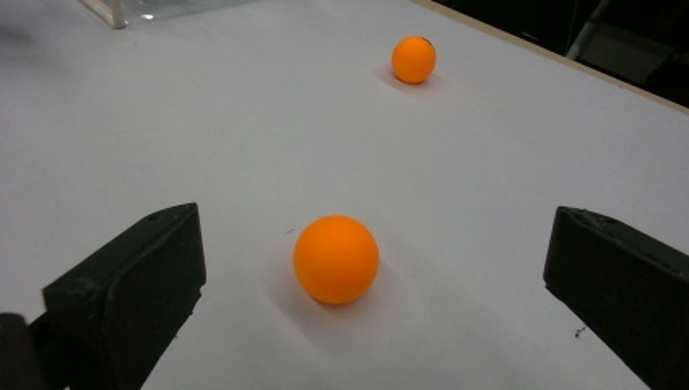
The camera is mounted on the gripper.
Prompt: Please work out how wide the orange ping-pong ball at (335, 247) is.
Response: Approx. 0.037 meters

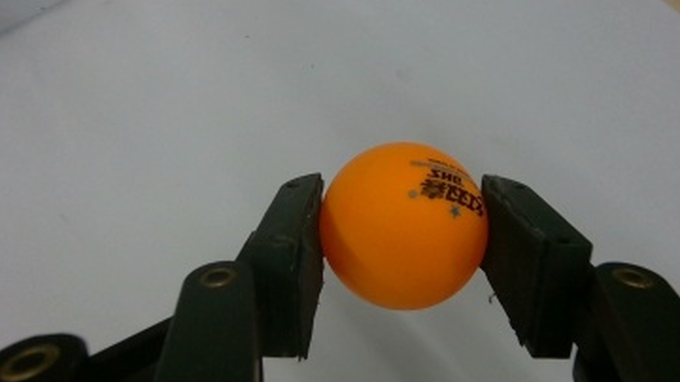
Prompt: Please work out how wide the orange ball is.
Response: Approx. 0.031 meters

